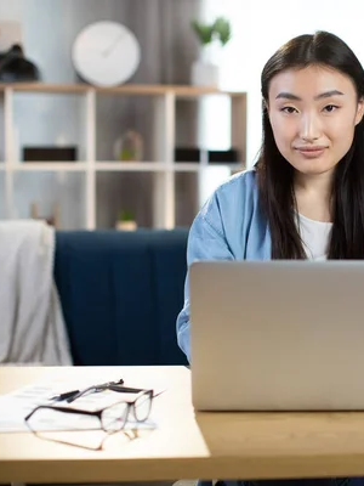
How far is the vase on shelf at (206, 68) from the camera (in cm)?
456.6
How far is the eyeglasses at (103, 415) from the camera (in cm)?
141.3
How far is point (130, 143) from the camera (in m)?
4.711
